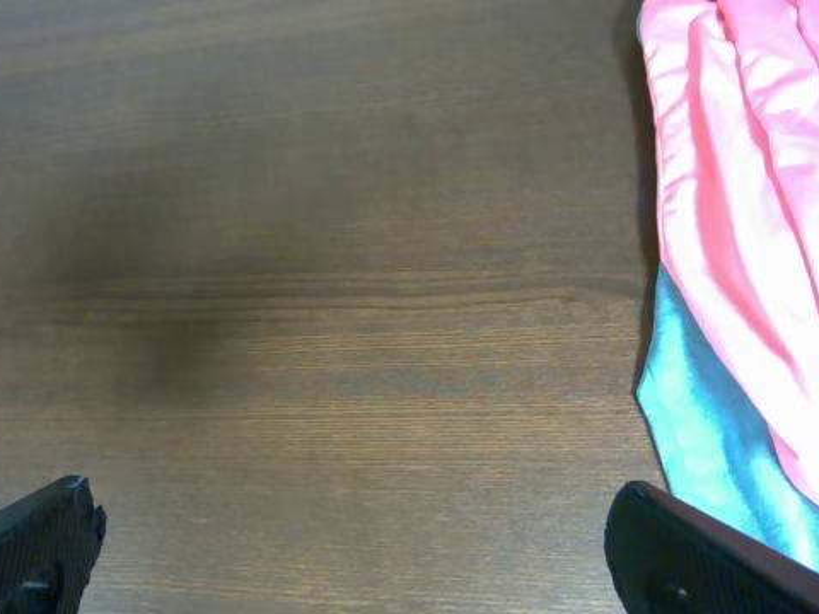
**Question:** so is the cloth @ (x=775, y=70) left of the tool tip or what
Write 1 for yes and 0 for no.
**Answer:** 0

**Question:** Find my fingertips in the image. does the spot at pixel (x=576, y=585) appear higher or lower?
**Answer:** lower

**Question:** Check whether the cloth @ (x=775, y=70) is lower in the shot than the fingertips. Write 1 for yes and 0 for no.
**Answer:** 0

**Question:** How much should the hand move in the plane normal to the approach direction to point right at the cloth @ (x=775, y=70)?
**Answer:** 272 millimeters to the right and 62 millimeters up

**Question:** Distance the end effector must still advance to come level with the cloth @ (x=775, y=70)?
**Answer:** 316 millimeters

